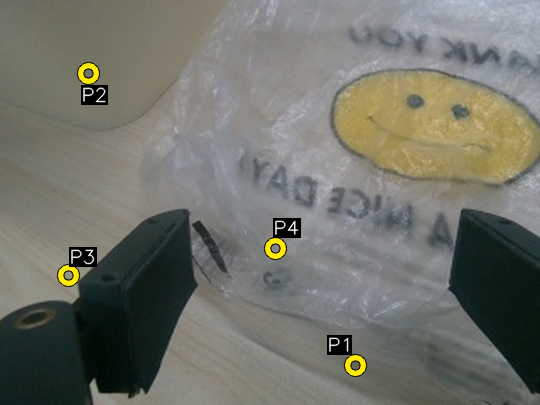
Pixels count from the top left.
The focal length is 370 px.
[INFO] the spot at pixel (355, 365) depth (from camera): 12 cm
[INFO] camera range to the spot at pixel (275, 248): 15 cm
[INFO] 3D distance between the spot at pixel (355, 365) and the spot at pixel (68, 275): 12 cm
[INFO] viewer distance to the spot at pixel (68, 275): 16 cm
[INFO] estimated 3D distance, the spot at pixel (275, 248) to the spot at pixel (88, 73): 12 cm
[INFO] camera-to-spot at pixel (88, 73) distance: 17 cm
